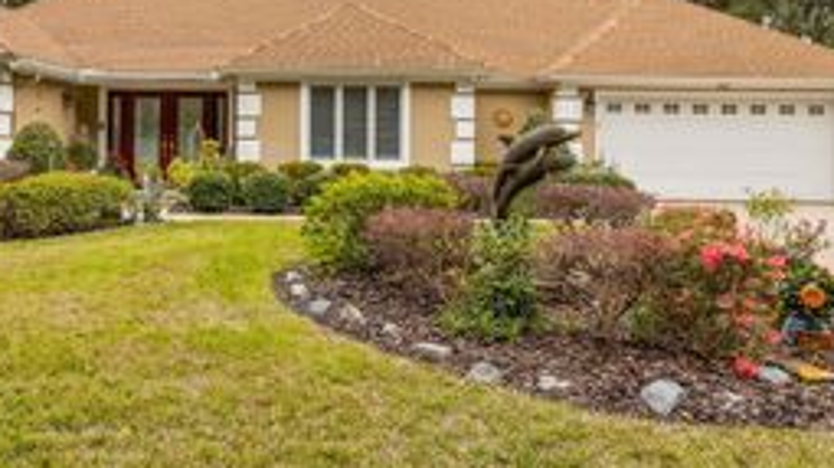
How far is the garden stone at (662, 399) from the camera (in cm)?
447.3
